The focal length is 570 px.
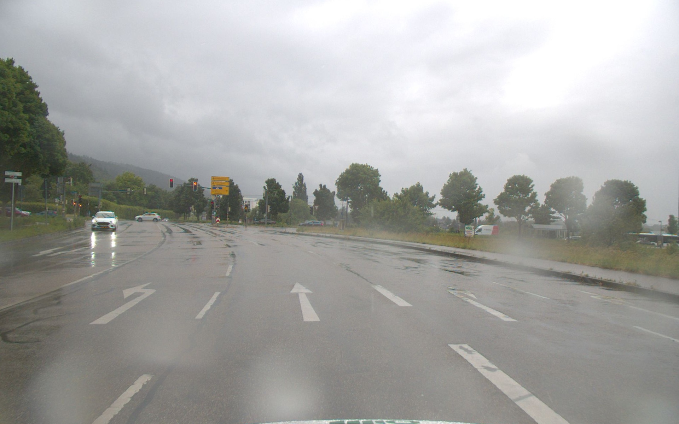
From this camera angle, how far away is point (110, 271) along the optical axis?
1639 centimetres

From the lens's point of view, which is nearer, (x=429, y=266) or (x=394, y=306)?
(x=394, y=306)

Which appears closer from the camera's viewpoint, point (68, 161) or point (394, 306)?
point (394, 306)

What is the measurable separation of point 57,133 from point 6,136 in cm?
977

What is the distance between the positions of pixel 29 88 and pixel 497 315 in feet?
143

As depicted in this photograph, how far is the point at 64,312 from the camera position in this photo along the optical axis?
9.51 m

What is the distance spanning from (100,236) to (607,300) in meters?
41.6

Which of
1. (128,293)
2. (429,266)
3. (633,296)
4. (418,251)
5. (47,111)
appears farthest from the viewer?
(47,111)

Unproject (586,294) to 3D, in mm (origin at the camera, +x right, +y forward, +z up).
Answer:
(5647, 13376, -1929)

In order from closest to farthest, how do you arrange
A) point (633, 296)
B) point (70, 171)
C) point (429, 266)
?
point (633, 296) → point (429, 266) → point (70, 171)

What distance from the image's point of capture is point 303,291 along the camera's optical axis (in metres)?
12.3

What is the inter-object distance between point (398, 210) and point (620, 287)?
58.6 metres

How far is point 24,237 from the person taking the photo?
29.9m

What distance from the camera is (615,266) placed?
1869 centimetres

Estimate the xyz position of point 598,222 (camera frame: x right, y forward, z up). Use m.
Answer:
(28.33, 63.77, -1.49)

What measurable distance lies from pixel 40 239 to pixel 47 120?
15193 mm

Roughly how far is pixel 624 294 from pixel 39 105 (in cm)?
4271

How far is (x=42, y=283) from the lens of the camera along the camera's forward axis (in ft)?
45.1

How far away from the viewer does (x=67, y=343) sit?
7.13 meters

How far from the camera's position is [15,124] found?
34.0 metres

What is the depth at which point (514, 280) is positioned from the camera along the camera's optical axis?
16415 mm

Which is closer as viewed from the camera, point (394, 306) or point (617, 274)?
point (394, 306)

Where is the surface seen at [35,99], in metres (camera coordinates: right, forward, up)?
(-23.77, 43.79, 7.97)
